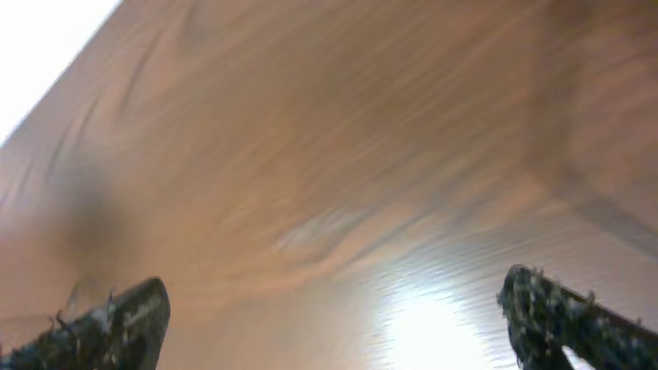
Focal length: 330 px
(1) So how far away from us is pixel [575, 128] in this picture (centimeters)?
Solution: ~19.9 cm
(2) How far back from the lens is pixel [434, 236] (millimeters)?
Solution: ~248 mm
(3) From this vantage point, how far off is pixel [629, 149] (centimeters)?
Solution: ~19.0 cm
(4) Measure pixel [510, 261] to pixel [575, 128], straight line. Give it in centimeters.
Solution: ~9.4 cm
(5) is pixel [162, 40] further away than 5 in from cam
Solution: yes
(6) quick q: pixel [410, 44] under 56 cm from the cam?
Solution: yes
